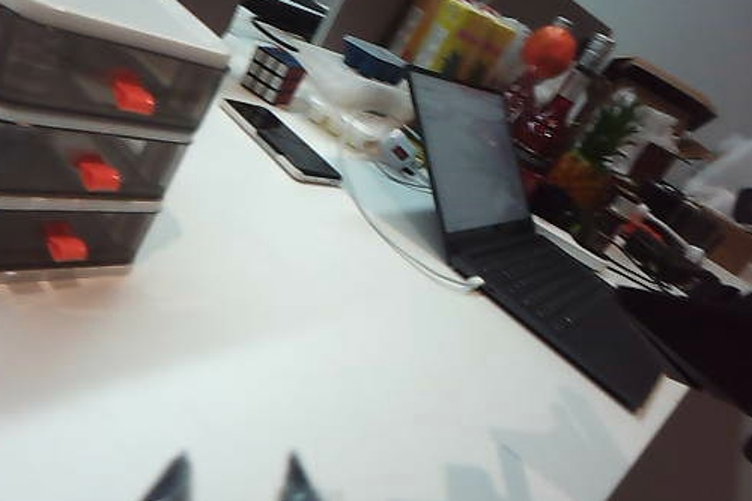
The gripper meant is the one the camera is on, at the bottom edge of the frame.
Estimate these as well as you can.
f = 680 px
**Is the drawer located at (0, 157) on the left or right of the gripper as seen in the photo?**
left

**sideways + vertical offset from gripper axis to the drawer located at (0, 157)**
left: 14.0 cm / down: 5.8 cm

